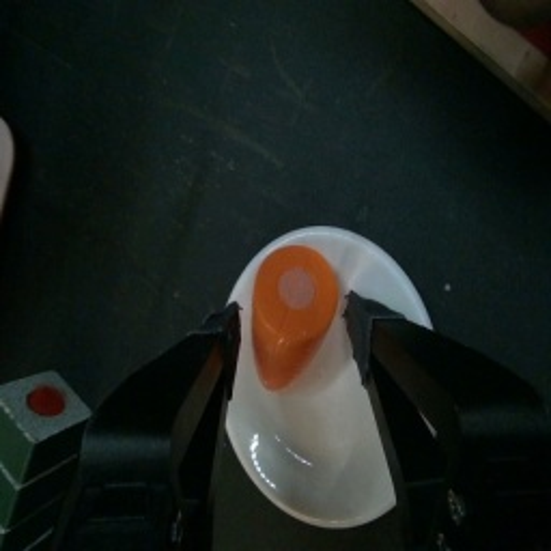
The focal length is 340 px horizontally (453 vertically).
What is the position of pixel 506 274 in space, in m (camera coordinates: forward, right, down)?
(0.129, 0.089, -0.001)

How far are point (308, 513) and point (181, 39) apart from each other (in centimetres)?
19.0

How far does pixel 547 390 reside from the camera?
0.12 meters

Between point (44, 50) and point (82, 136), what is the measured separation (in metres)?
0.06

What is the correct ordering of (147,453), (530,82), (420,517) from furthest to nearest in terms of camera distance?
(530,82)
(420,517)
(147,453)

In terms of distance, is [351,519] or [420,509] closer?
[420,509]

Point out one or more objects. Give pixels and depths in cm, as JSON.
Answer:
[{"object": "small white plate", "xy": [323, 442], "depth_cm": 15.0}]

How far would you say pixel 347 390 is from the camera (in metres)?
0.15

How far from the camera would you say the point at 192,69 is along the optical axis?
0.18m

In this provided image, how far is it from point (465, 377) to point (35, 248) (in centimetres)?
25.1

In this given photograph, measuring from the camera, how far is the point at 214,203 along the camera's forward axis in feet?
0.57

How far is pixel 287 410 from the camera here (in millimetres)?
155

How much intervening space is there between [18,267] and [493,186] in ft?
0.92

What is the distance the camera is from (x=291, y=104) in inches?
6.29

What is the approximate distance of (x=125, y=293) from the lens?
195 millimetres

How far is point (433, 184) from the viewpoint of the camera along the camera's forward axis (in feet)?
0.45

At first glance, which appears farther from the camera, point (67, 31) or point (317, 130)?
point (67, 31)

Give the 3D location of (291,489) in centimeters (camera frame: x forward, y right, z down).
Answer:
(15.2, 0.8, 7.2)
